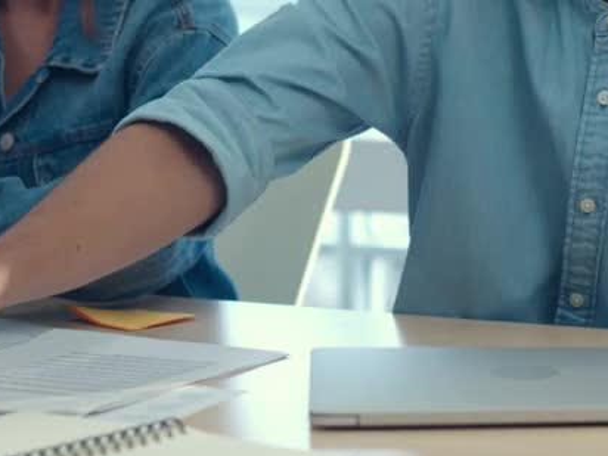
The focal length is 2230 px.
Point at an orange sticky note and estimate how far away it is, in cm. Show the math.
Pixel: (129, 318)
Edges: (71, 312), (194, 318)
Apparent size = √((194 − 71)² + (318 − 312)²) = 123 px
Physical size ≈ 13.2 cm
Depth = focal length × physical size / apparent size = 2230 × 13.2 / 123 = 239.3 cm
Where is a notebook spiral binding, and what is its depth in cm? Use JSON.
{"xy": [68, 453], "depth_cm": 169.0}
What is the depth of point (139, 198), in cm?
220.8
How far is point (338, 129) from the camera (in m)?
2.48
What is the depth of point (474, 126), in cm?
246.3
